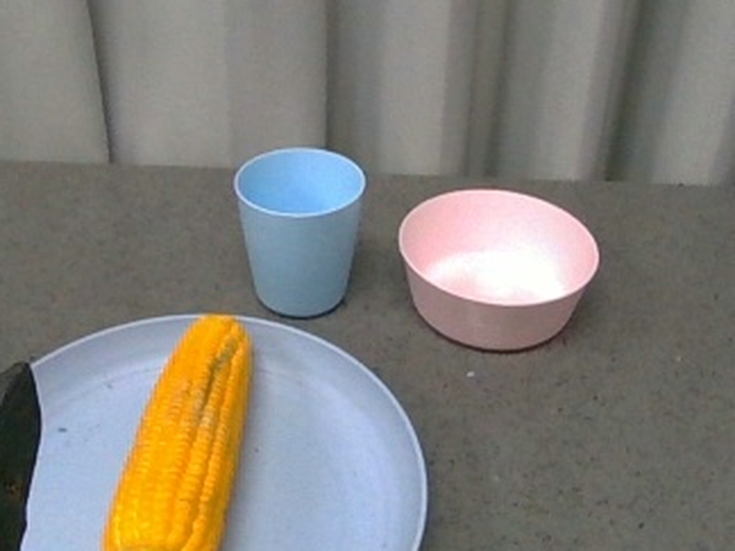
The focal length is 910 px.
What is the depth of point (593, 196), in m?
0.698
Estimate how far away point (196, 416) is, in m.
0.416
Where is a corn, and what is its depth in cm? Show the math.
Location: (173, 490)
Endpoints: (135, 443), (234, 473)
Span in pixels = √((234 − 135)² + (473 − 443)²) = 103 px
Physical span ≈ 4.7 cm
Depth = focal length × physical span ÷ span in pixels = 910 × 4.7 ÷ 103 = 41.5 cm
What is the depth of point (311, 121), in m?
0.710
